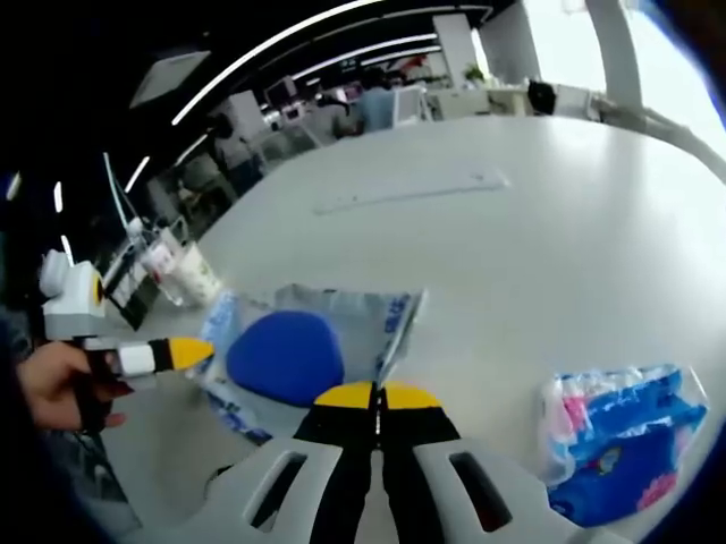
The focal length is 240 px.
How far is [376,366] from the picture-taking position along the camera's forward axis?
0.133 m

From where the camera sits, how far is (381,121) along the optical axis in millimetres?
1678

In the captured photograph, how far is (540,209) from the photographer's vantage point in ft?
0.756

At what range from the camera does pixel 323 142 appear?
1.966 meters

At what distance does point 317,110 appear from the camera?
1.847 m

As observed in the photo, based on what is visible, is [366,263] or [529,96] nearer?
[366,263]

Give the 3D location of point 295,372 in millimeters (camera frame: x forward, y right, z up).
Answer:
(145, -52, -64)

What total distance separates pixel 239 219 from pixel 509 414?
2.100 feet

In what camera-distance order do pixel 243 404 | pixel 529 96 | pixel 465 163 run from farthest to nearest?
pixel 529 96 → pixel 465 163 → pixel 243 404

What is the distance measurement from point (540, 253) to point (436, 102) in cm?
292.6

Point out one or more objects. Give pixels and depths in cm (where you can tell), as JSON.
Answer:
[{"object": "blue tissue pack", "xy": [619, 449]}, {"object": "cup", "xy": [195, 273], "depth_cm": 27.0}]

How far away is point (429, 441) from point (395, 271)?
176 mm

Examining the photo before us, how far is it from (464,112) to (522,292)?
9.888 feet

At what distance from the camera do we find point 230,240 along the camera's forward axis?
44.6cm

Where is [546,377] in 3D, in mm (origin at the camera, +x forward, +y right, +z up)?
(116, 112, -66)

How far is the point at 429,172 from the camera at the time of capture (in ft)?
1.233

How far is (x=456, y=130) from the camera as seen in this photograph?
1.815 feet

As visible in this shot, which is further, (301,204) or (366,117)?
(366,117)
